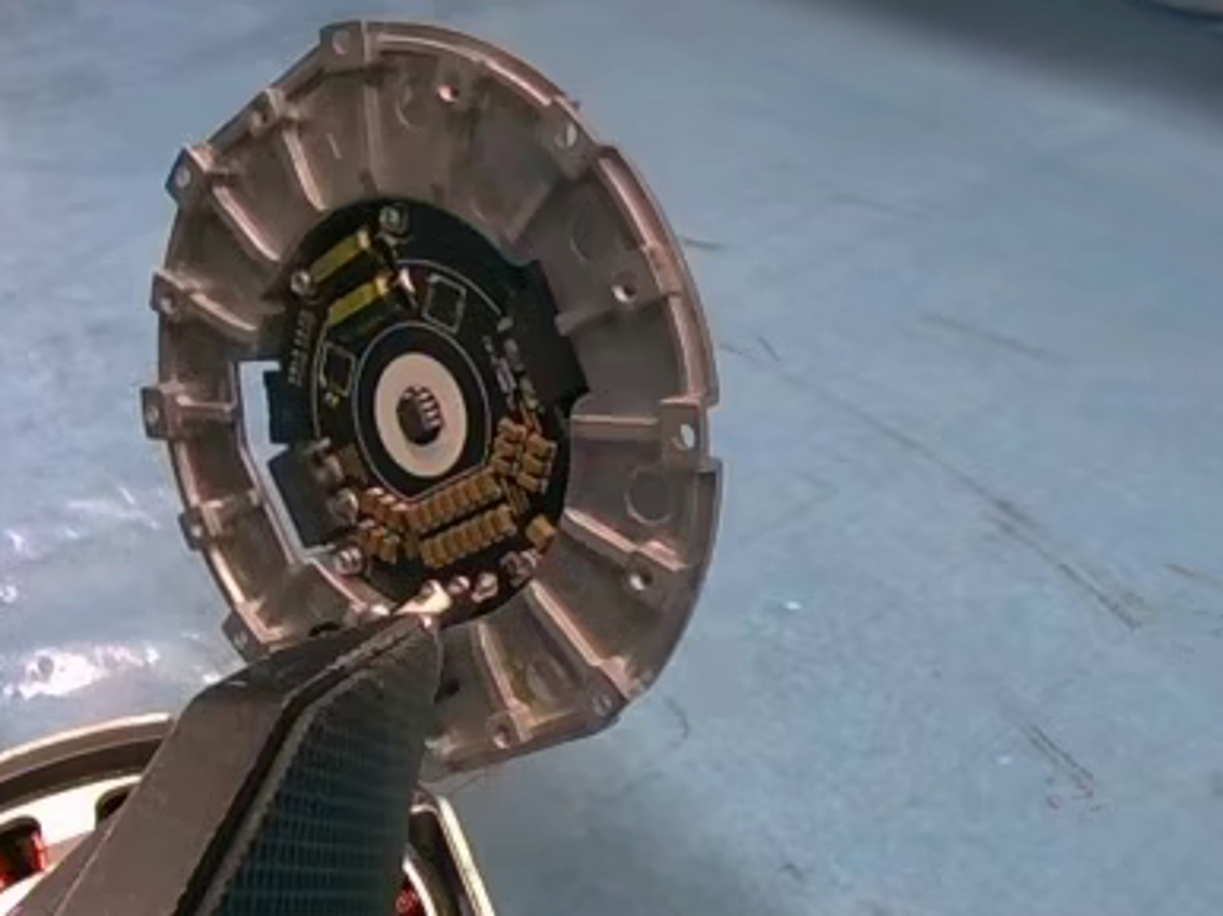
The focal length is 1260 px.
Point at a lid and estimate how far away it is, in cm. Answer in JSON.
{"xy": [426, 293], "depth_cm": 16.0}
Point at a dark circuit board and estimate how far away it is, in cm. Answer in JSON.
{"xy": [426, 385], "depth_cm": 16.4}
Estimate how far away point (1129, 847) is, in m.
0.201
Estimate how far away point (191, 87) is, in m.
0.520
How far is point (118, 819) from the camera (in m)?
0.069
